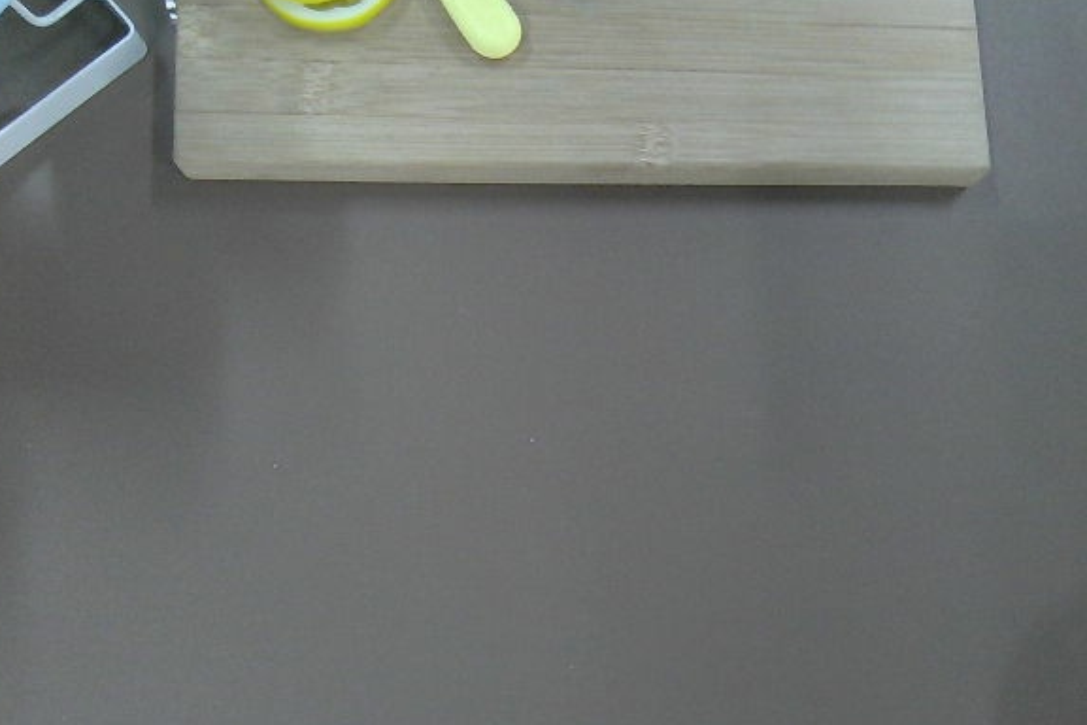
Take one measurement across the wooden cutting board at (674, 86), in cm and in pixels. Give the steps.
True span: about 32.3 cm
Edge pixels: (178, 86), (980, 86)
Span in the image = 980 - 178 = 802 px
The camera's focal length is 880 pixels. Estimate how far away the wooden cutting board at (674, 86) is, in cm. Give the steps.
Depth = focal length * true span / span in the image = 880 * 32.3 / 802 = 35.4 cm
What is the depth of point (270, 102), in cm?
33.5
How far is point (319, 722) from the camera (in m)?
0.326
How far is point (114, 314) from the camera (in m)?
0.336
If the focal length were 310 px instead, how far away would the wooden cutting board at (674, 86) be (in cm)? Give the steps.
Depth = focal length * true span / span in the image = 310 * 32.3 / 802 = 12.5 cm
